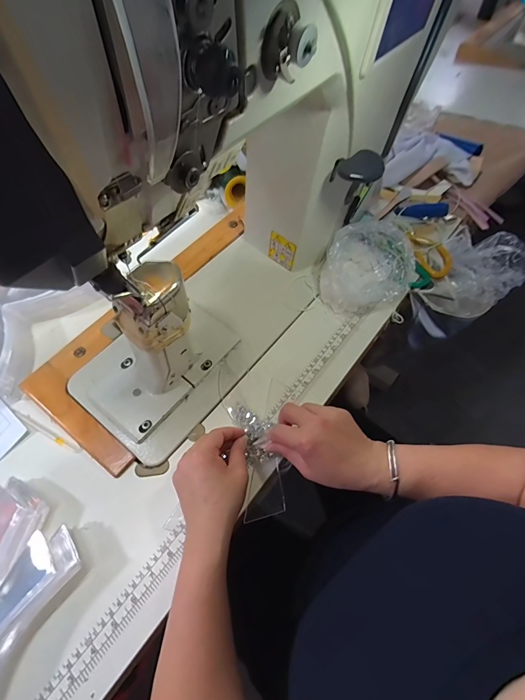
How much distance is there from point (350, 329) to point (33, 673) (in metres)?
0.527

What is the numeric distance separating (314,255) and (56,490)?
0.498m

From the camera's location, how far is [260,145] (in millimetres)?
456

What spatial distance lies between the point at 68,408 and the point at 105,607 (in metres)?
0.233

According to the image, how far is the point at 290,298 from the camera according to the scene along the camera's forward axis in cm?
55.9

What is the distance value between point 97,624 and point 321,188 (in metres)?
0.548

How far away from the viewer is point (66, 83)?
0.477ft

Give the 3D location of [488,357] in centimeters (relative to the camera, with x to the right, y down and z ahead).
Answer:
(87.8, 2.8, 133.4)

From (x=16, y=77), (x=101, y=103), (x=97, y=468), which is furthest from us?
(x=97, y=468)

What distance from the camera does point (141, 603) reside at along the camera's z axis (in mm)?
351

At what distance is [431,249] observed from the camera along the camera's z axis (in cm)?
59.0

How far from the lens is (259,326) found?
1.743ft

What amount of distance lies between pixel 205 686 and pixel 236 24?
467mm

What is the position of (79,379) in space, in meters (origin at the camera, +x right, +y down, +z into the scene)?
(-0.249, 0.040, 0.467)

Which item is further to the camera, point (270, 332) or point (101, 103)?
point (270, 332)

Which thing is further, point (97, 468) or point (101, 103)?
point (97, 468)

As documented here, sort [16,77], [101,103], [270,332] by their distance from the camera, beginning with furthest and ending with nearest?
[270,332]
[101,103]
[16,77]

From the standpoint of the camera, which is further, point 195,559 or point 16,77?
point 195,559

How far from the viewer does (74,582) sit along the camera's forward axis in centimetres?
36.5

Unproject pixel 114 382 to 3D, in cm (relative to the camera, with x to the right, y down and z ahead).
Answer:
(-20.0, 4.4, 46.3)

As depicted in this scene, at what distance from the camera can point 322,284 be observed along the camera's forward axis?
54.7 centimetres

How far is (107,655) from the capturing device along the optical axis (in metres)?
0.331

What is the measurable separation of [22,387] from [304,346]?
0.394m
